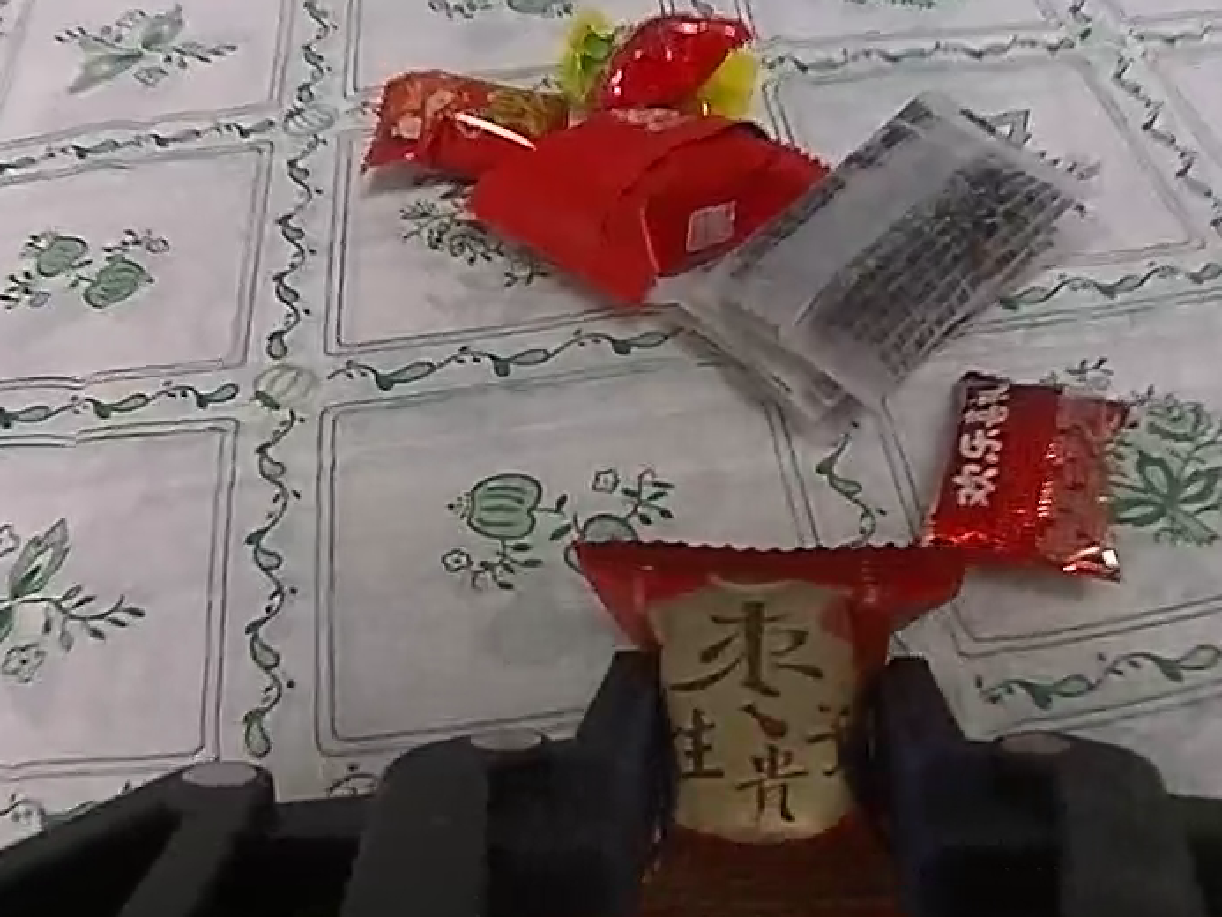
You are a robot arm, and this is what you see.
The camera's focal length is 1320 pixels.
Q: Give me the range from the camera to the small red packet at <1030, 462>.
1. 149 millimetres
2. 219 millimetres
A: 2. 219 millimetres
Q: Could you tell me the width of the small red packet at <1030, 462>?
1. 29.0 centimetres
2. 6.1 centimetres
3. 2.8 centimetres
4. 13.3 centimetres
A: 3. 2.8 centimetres
